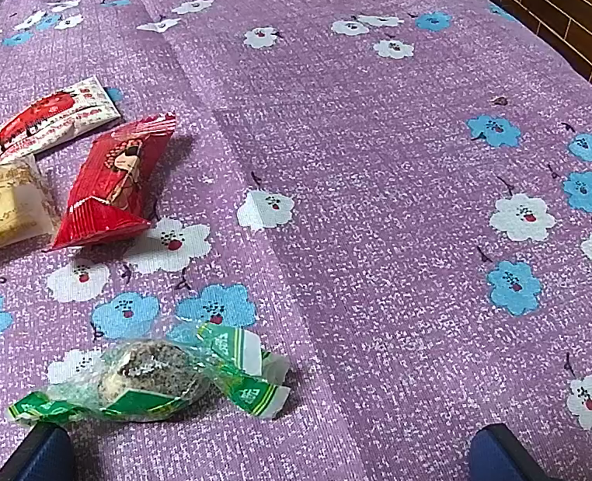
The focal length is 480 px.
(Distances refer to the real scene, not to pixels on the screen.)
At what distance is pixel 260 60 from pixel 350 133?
0.231 feet

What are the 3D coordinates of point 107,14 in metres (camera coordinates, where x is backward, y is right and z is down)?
(-0.288, -0.128, -0.161)

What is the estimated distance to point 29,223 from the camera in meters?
0.144

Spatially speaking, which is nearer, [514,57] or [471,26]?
[514,57]

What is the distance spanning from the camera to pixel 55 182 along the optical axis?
16.9 cm

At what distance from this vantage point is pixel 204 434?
0.358ft

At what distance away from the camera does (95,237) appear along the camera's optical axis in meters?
0.137

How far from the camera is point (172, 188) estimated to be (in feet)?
0.548

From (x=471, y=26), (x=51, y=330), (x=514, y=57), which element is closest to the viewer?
(x=51, y=330)

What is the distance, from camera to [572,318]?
0.134m

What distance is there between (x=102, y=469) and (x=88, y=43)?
0.249m

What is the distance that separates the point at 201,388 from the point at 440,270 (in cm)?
8.2

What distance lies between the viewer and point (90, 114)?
190mm

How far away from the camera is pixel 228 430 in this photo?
11.0 centimetres

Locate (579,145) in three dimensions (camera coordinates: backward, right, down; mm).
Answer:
(-181, 124, -44)

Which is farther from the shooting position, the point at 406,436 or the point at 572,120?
the point at 572,120

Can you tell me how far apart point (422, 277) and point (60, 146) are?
15.6 cm

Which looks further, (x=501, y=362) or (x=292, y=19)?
(x=292, y=19)

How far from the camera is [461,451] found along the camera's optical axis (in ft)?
0.350

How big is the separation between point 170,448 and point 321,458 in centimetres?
3.7

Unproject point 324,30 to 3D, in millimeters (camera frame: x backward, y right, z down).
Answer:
(-248, 17, -117)

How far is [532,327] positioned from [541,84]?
0.139 meters

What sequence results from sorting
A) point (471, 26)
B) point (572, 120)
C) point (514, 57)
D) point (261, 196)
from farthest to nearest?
point (471, 26), point (514, 57), point (572, 120), point (261, 196)
